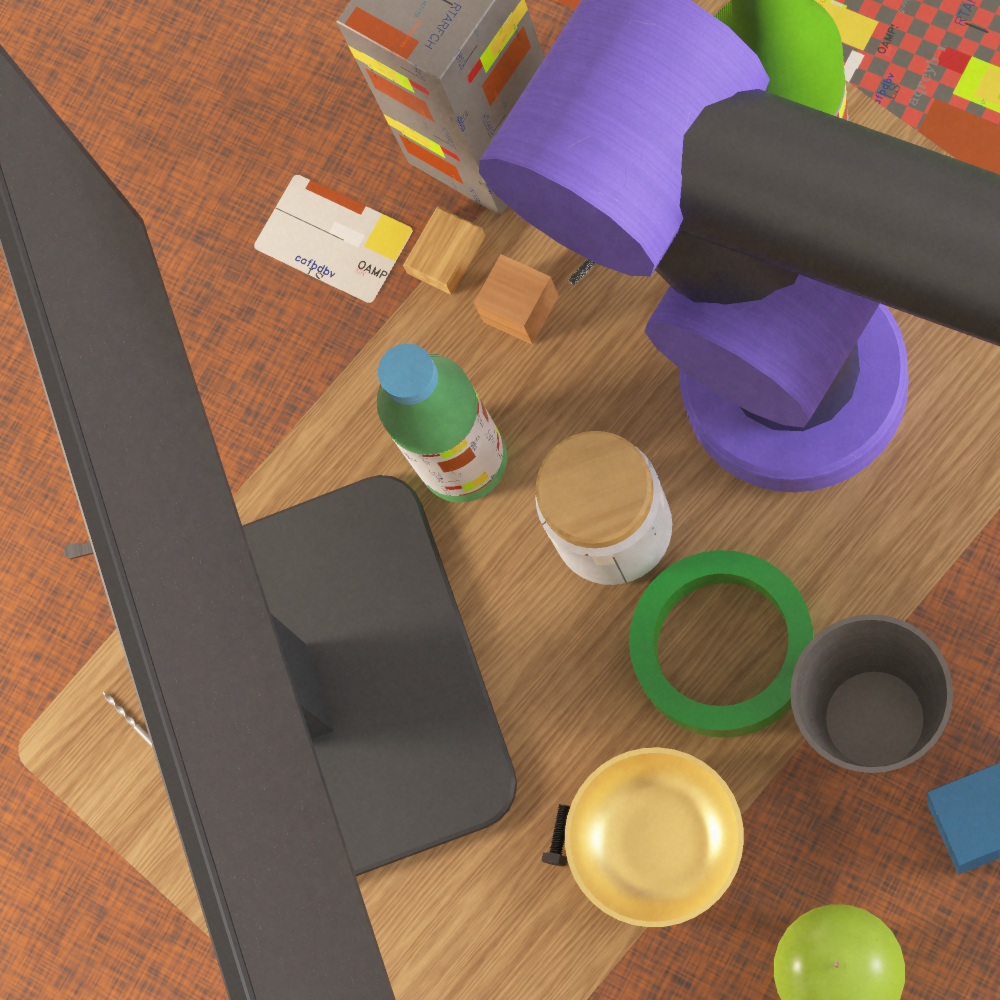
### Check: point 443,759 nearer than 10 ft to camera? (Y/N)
Y

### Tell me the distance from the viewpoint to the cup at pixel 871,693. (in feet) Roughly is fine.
The camera sees the cup at pixel 871,693 at a depth of 5 ft.

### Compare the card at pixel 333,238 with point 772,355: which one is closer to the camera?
Of the two, the card at pixel 333,238 and point 772,355, the one nearest the camera is point 772,355.

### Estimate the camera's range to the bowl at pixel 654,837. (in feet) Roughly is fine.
The distance from the camera to the bowl at pixel 654,837 is 5 ft.

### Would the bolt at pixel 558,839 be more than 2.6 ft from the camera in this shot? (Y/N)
Y

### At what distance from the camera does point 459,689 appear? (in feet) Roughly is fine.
Seen from the camera, point 459,689 lies at a depth of 5 ft.

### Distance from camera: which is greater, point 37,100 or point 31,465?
Ranking point 37,100 and point 31,465 by depth, the farther comes out as point 31,465.

